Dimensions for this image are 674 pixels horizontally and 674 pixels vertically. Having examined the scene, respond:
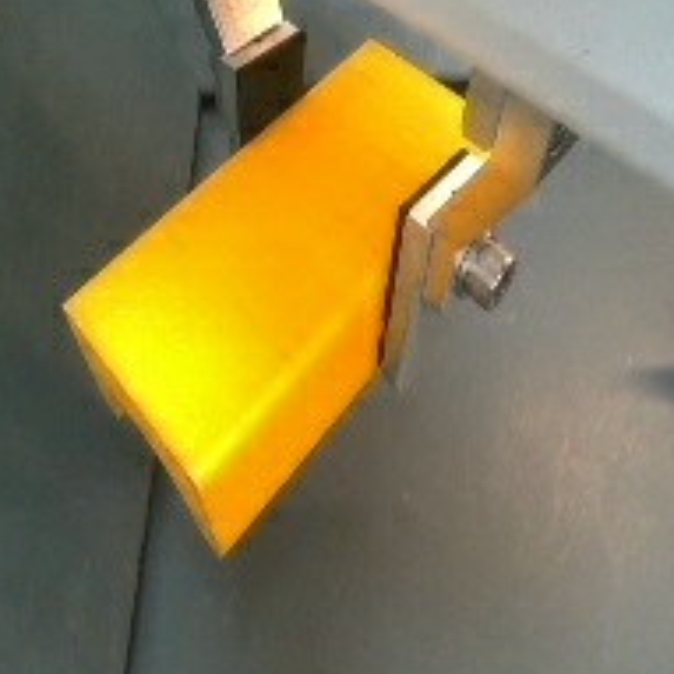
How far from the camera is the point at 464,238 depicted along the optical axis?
4.53 inches

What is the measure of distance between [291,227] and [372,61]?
5.6 cm

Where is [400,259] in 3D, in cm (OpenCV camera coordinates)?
(1.3, -1.2, 12.2)

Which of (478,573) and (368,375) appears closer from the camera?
(368,375)

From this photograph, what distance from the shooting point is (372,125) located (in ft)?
0.50

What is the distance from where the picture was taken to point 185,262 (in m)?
0.13

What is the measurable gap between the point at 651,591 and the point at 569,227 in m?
0.13

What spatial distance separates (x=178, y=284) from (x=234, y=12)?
56 mm

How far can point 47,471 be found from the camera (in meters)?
0.15

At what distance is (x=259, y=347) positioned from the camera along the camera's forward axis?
0.12 metres

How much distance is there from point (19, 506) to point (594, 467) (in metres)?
0.19

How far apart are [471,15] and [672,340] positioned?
201mm

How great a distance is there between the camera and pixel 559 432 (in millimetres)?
206

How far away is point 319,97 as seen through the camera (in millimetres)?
158

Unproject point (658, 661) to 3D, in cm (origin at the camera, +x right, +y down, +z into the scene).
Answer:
(9.7, 7.4, 16.8)

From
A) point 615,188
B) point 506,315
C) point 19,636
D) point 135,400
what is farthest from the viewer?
point 615,188

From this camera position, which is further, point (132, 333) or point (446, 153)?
point (446, 153)

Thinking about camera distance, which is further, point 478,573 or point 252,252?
point 478,573

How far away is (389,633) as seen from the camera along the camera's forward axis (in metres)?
0.17

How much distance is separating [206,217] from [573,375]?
0.501 feet

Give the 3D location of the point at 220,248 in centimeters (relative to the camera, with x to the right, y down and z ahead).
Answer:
(-2.8, -1.5, 13.0)

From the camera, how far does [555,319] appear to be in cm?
23.2

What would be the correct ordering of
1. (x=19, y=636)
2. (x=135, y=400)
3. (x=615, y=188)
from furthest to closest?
(x=615, y=188) → (x=19, y=636) → (x=135, y=400)
